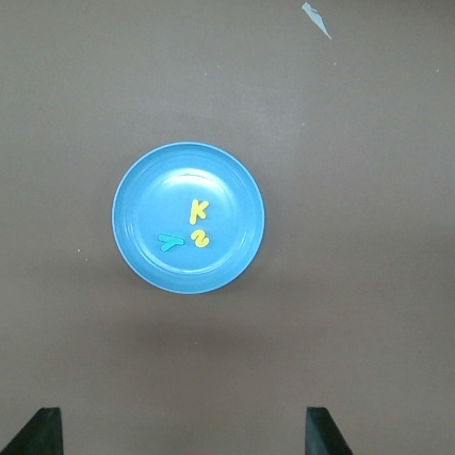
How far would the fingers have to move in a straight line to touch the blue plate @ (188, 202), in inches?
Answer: 16.3 in
